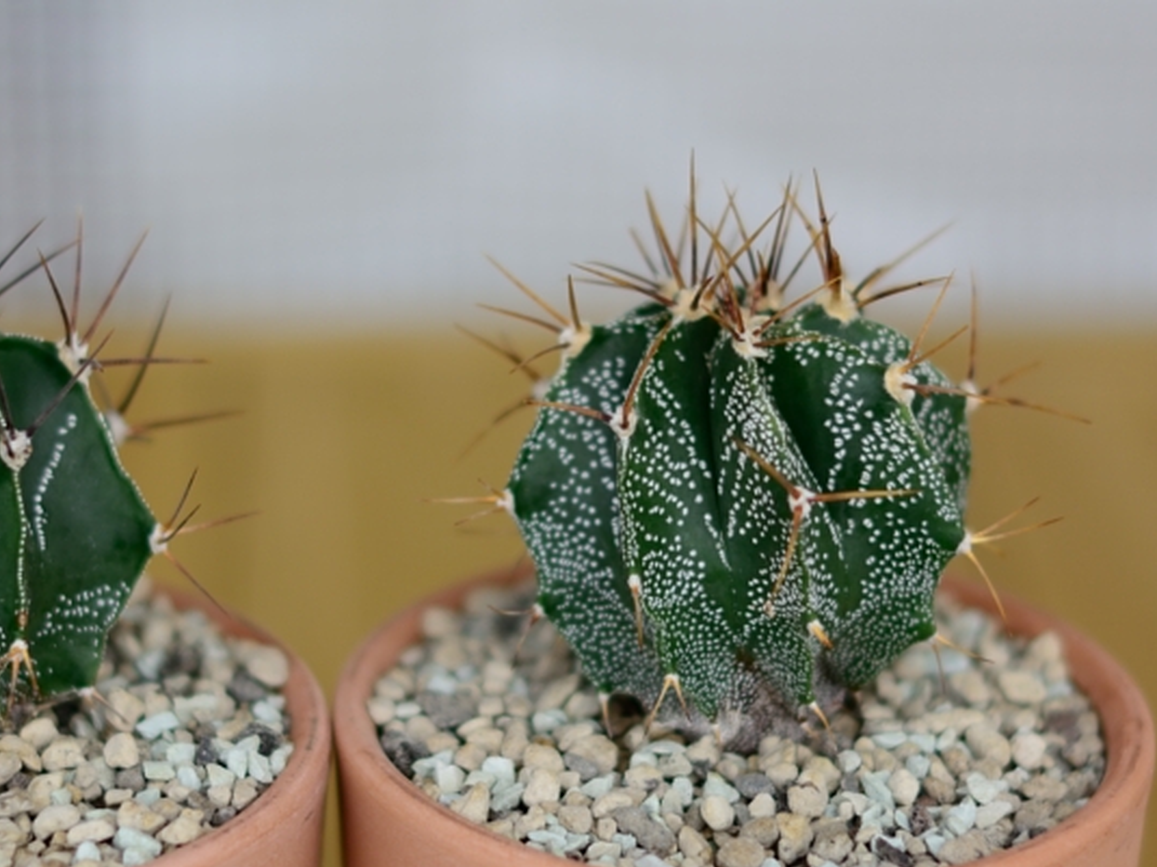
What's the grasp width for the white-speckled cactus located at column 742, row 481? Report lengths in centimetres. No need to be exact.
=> 5 centimeters
